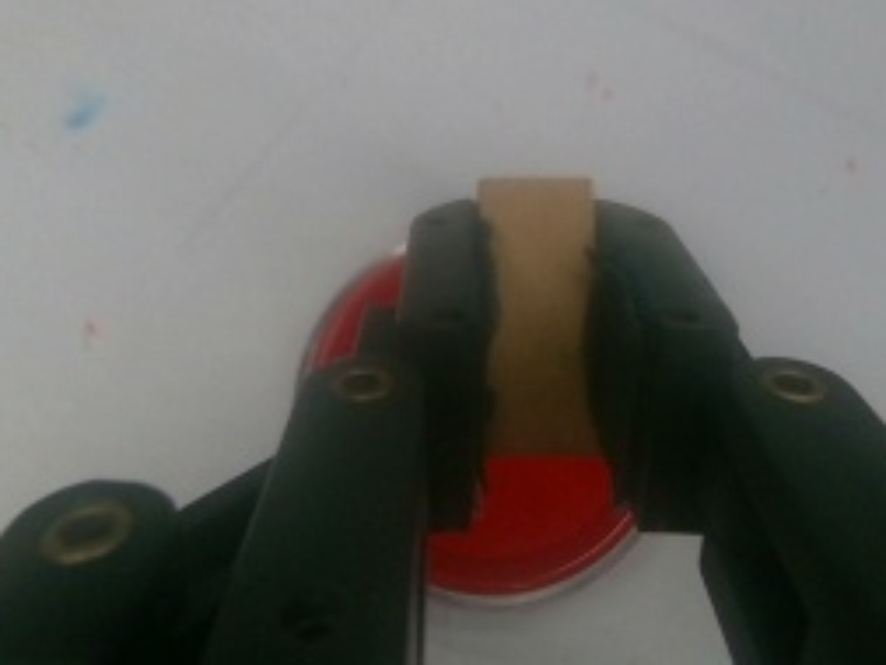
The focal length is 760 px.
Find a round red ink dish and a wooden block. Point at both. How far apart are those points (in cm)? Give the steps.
Round red ink dish: pixel (551, 530), depth ≈ 14.8 cm
Wooden block: pixel (537, 208), depth ≈ 9.7 cm
Difference across the image ≈ 6.1 cm
Depth difference = 14.8 - 9.7 = 5.1 cm
Distance = sqrt(difference across the image^2 + depth difference^2) = sqrt(6.1^2 + 5.1^2) = 8.0 cm
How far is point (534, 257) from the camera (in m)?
0.096
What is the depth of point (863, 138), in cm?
21.6
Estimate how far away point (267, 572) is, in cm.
5.2
